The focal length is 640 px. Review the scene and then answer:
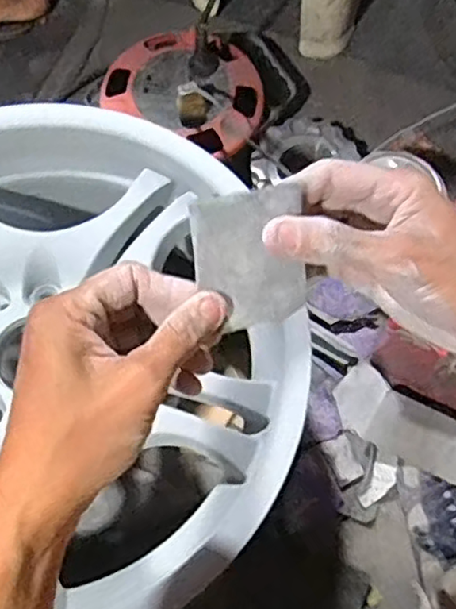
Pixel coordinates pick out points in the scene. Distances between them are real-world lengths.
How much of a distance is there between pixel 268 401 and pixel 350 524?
25.2cm

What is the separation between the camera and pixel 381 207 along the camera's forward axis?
32.3 centimetres

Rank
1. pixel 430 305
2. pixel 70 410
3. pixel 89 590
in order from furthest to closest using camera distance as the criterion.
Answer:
pixel 89 590
pixel 430 305
pixel 70 410

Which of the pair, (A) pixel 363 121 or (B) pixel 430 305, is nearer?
(B) pixel 430 305

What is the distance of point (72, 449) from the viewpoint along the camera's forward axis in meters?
0.258

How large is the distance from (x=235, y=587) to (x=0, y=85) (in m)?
0.687

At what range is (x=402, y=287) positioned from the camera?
0.976ft

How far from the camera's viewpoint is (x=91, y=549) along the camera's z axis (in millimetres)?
660

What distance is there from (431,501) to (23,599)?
0.505 m

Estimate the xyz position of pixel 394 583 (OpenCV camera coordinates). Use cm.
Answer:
(17.9, 29.9, 68.7)

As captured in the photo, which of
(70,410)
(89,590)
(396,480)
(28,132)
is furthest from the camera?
(396,480)

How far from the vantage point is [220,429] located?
51.3cm

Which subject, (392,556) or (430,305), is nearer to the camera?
(430,305)

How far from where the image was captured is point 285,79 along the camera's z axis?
806mm

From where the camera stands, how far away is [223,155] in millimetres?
742

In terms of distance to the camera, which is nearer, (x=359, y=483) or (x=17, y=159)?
(x=17, y=159)

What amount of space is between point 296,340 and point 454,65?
0.550m

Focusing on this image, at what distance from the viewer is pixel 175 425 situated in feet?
1.663

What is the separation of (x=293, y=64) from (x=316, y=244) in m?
0.636

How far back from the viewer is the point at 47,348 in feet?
0.906

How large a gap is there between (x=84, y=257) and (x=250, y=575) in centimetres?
36.3

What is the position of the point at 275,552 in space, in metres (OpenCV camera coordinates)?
(0.049, 0.255, 0.661)

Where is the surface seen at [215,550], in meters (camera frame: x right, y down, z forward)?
(-0.009, 0.179, 0.467)
